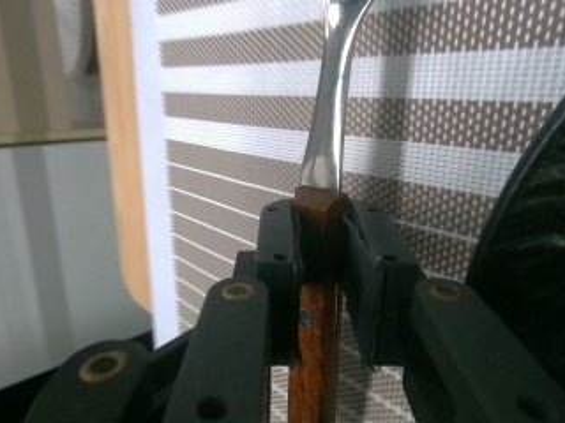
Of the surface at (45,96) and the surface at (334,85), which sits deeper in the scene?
The surface at (45,96)
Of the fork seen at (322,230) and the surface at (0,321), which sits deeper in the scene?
The surface at (0,321)
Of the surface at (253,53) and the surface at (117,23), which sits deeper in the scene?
The surface at (117,23)
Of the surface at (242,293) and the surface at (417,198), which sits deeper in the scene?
The surface at (417,198)
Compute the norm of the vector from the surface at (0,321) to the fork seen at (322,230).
127.7cm
